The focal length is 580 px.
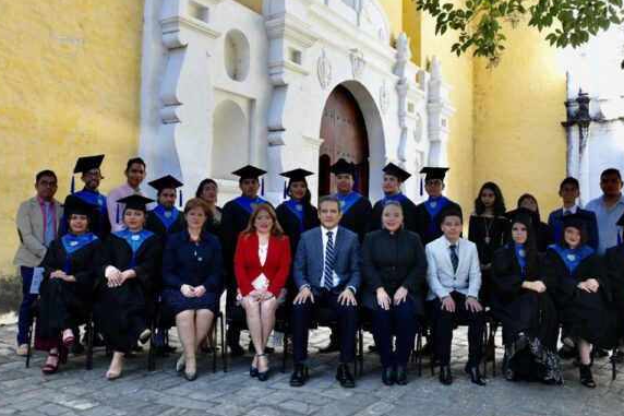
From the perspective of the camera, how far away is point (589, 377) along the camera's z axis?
188 inches

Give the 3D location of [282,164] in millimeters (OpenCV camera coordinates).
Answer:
(-502, -735, 9690)

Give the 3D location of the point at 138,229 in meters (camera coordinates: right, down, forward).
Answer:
(-1.55, 0.19, 5.16)

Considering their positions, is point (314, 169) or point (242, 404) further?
point (314, 169)

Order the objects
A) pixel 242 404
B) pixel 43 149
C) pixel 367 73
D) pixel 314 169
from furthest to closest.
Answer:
pixel 367 73 > pixel 314 169 > pixel 43 149 > pixel 242 404

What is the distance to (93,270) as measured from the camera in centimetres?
501

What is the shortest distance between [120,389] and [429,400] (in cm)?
232

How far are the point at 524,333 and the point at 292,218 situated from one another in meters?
2.44

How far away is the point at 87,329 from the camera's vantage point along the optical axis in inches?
197

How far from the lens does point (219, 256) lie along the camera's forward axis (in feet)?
17.1

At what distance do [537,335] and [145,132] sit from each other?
5518 millimetres

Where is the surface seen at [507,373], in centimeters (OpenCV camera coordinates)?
(166, 140, 488)

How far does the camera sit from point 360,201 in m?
6.06

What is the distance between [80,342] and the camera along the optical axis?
5817mm

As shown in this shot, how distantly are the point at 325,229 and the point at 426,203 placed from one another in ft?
5.00

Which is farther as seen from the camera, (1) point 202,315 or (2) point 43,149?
(2) point 43,149

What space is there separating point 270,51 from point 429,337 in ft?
20.5

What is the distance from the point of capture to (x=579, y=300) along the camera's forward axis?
5.01m

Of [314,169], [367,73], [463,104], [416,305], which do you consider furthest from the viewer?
[463,104]

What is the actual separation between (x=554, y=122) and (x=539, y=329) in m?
14.6

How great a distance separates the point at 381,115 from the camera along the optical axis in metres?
13.2

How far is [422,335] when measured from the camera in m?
5.71

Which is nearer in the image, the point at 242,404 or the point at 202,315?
the point at 242,404
